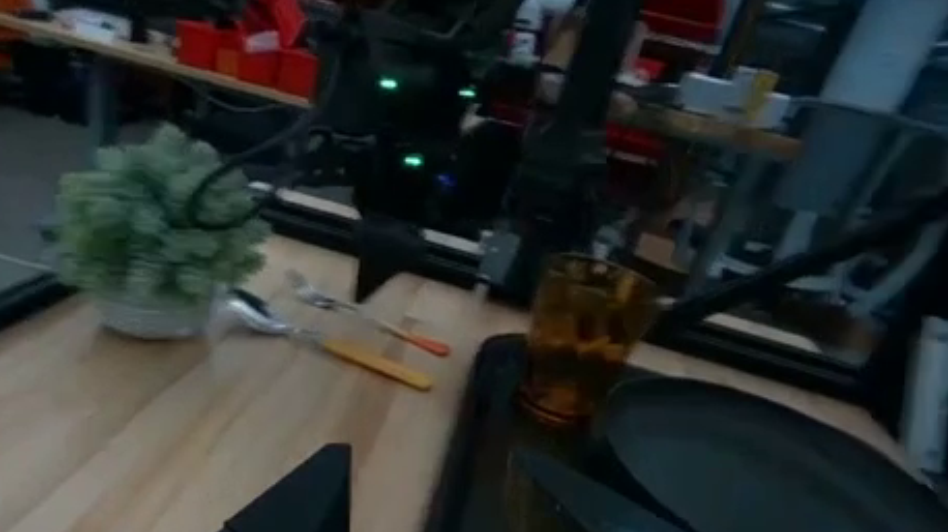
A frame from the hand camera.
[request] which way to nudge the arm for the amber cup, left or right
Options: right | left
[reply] right
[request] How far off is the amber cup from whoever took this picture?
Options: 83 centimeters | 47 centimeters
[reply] 47 centimeters
